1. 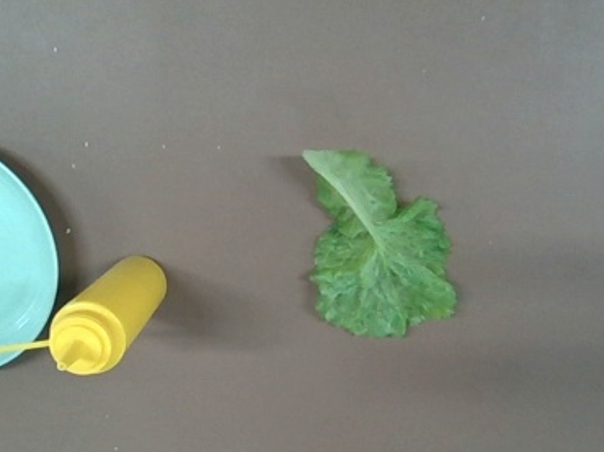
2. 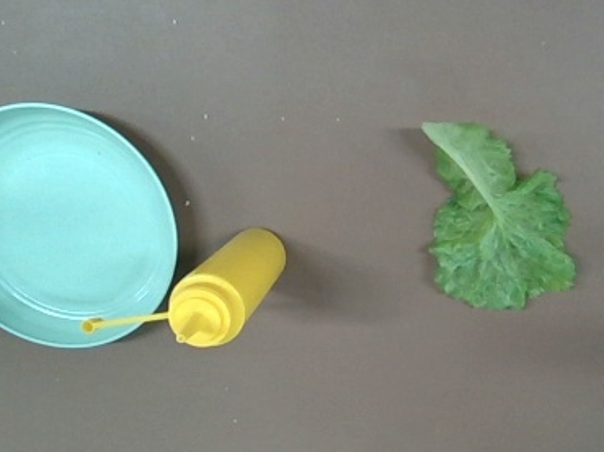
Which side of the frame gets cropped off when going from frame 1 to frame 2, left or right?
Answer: right
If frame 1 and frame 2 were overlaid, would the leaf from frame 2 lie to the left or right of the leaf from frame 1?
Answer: right
